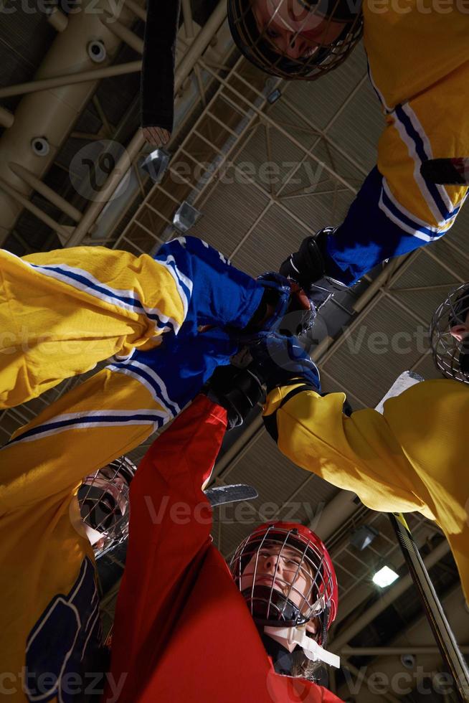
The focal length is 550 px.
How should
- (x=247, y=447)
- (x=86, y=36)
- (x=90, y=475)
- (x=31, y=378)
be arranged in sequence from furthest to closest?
(x=247, y=447) → (x=86, y=36) → (x=90, y=475) → (x=31, y=378)

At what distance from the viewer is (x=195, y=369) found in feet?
7.70

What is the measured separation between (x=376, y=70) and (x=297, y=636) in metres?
2.26

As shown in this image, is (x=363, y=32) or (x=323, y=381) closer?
(x=363, y=32)

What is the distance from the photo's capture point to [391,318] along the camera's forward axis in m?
7.19

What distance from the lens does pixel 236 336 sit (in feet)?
8.07

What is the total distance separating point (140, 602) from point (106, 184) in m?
6.01

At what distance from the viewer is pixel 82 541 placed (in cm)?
228

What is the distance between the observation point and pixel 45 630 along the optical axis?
1.99 meters

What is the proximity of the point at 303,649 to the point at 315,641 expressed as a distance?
0.10 m

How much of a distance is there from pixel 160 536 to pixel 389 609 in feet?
23.9

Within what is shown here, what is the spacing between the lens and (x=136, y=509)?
2.24 meters

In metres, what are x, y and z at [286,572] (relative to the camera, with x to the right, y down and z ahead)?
(0.25, 1.05, 2.58)

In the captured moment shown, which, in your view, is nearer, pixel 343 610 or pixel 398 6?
pixel 398 6

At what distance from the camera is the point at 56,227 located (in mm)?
7207

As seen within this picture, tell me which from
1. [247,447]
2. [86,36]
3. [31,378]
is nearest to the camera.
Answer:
[31,378]

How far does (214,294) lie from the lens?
2.18 metres

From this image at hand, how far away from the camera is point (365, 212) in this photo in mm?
2180

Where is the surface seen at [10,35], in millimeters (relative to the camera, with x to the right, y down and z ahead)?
(-2724, -3839, 6637)

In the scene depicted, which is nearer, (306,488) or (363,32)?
(363,32)

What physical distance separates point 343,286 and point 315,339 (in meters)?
4.91

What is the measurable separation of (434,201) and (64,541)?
6.37ft

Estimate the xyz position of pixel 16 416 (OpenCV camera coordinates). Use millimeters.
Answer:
(-3240, 963, 8102)
